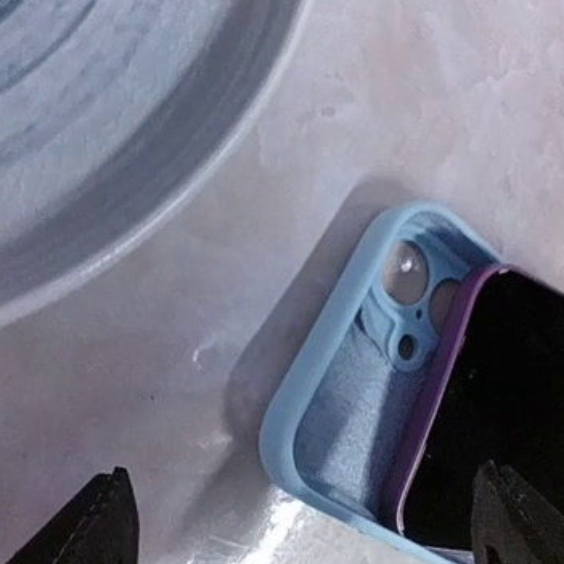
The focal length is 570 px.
[request] Pretend the robot grabs the phone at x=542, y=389 and brings it to the pale blue case at x=338, y=412. Does the gripper carry it left or right in the frame?
[reply] left
[request] The location of the grey glazed plate at x=28, y=66: how do I move the phone at x=542, y=389 there, using the camera's left/right, up/down and forward/back? (Unit: metres)
[reply] 0.116 meters left / 0.074 meters up / 0.038 meters back
[request] For reaching the pale blue case at x=338, y=412, does the grey glazed plate at x=28, y=66 go up or down in the picture?
[reply] down
